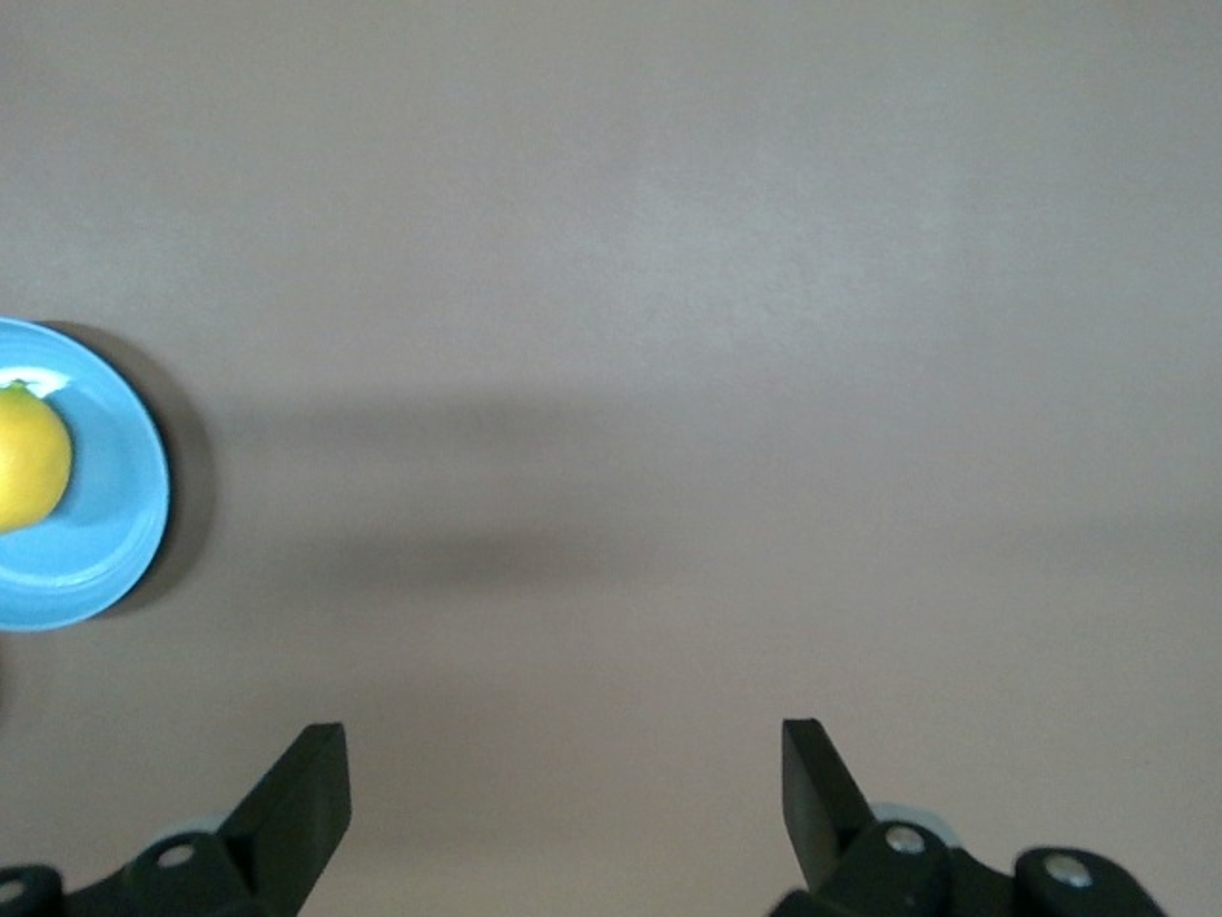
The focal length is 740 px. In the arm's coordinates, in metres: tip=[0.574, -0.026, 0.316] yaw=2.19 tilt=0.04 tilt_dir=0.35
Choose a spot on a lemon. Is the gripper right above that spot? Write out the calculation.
Lemon: pixel (35, 447)
Where the gripper would land: (599, 475)
Gap right in the picture ≈ -0.332 m
Gap up in the picture ≈ 0.028 m
Picture right, in the arm's axes = (cos(yaw), sin(yaw)) = (cos(2.19), sin(2.19)) = (-0.580, 0.814)
Picture up, in the arm's axes = (-sin(yaw), cos(yaw)) = (-0.814, -0.580)
Move = gap right × picture right + gap up × picture up = -0.332 × (-0.580, 0.814) + 0.028 × (-0.814, -0.580) = (0.170, -0.286) m
New position = tip + move = (0.574, -0.026) + (0.170, -0.286) = (0.744, -0.312) m
Distance to move = √(0.170² + (-0.286)²) = 0.333 m
Lined up (within 0.02 m)? 0.333 ≥ 0.02, so no
